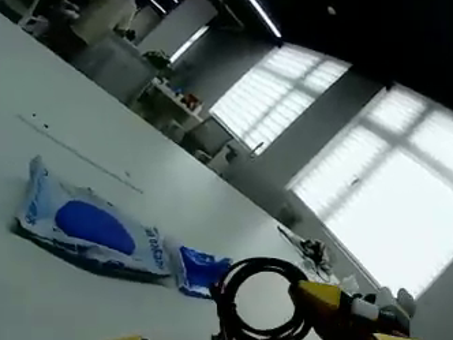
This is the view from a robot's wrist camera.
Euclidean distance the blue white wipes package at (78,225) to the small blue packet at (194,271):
19.6 centimeters
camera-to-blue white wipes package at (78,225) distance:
27.5 centimeters
